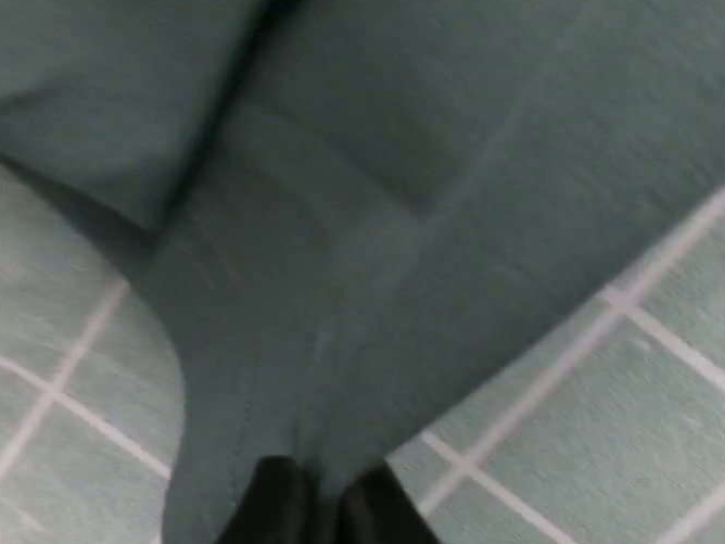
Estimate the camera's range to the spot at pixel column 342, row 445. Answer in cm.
11.8 centimetres, roughly.

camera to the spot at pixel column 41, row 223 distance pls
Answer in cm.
Close to 19.4 centimetres.

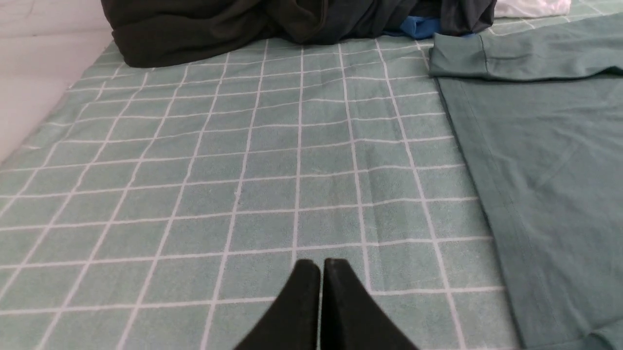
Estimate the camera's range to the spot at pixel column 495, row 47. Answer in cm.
50.6 centimetres, roughly.

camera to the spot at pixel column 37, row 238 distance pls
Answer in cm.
Close to 33.0 centimetres.

